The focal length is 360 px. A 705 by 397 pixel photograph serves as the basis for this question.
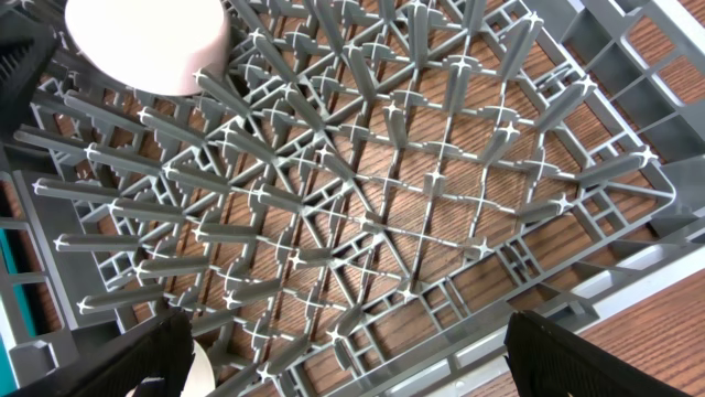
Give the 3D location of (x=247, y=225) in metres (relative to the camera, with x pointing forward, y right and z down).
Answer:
(0.342, -0.097, 0.027)

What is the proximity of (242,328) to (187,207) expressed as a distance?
125mm

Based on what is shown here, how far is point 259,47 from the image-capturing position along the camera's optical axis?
270 mm

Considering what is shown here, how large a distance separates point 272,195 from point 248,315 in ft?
0.466

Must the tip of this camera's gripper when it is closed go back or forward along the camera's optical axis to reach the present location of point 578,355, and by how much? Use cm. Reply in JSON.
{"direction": "back", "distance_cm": 2.8}

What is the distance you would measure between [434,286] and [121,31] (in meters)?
0.304

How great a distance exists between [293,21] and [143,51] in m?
0.154

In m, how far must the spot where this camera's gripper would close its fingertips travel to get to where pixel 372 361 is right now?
0.223

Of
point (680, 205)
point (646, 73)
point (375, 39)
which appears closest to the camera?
point (646, 73)

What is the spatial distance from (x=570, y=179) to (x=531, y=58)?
4.36 inches

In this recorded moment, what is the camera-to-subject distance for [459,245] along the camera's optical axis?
287mm

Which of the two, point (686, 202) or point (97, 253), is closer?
point (686, 202)

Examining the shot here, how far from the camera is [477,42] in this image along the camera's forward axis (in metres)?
0.320

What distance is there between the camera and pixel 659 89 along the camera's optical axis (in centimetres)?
23.9

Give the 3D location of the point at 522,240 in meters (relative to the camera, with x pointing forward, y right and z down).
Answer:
(0.282, 0.137, 0.035)

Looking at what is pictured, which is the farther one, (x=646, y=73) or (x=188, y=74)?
(x=188, y=74)

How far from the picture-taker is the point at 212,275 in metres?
0.345

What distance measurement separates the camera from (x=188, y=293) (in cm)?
31.6

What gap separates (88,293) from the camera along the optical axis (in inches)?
12.77

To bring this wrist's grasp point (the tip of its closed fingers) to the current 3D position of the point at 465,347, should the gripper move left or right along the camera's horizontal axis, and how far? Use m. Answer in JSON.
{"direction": "right", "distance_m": 0.076}

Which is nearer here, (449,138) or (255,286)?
(255,286)

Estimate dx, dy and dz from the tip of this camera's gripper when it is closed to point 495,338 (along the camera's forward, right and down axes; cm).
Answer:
(13.6, 9.5, 5.7)

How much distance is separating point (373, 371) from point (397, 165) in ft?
0.568

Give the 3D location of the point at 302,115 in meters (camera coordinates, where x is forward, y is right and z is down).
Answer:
(0.281, -0.037, -0.064)

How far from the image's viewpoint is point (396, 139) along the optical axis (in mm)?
281

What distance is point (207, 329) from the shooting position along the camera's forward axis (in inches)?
10.91

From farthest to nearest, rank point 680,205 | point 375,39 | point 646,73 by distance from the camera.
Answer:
point 375,39
point 680,205
point 646,73
